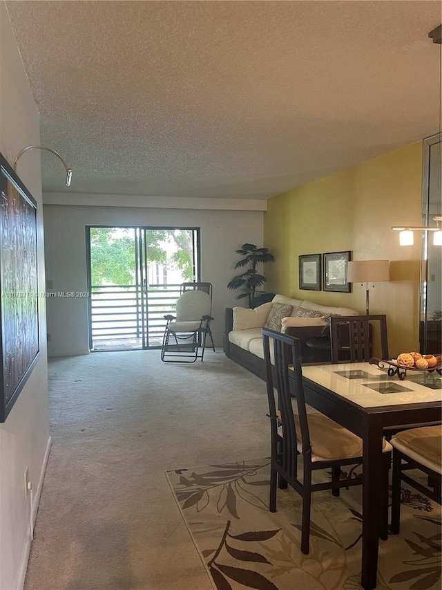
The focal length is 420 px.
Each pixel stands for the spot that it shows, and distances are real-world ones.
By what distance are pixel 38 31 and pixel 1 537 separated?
215cm

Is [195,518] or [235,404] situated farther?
[235,404]

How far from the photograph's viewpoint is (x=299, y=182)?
571 centimetres

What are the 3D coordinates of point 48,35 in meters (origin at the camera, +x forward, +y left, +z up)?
(2.04, 0.83, 1.25)

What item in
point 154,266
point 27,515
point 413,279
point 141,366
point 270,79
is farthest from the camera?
point 154,266

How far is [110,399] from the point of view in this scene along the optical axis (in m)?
4.32

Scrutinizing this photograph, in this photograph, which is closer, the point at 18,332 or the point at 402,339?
the point at 18,332

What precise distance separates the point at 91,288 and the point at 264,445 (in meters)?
4.50

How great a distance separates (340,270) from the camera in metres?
5.12

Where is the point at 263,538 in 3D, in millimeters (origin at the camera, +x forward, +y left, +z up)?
(2100, -210, -1202)

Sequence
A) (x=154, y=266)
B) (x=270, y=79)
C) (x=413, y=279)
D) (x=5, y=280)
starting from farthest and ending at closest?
(x=154, y=266) > (x=413, y=279) > (x=270, y=79) > (x=5, y=280)

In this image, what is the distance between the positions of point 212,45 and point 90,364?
475 centimetres

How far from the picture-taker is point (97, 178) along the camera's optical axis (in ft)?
17.5

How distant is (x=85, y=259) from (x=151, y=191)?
1.53 metres

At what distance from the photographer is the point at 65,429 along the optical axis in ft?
11.5

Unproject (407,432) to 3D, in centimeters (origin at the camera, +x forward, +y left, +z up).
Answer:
(212, -93, -69)

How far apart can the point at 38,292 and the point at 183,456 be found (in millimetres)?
1501

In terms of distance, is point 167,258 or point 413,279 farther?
point 167,258

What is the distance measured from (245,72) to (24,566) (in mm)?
2718

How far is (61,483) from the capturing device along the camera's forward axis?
2639 mm

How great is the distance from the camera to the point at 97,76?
2480mm

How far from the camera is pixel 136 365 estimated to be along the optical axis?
5.84 m

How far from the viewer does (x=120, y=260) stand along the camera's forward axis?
688 centimetres
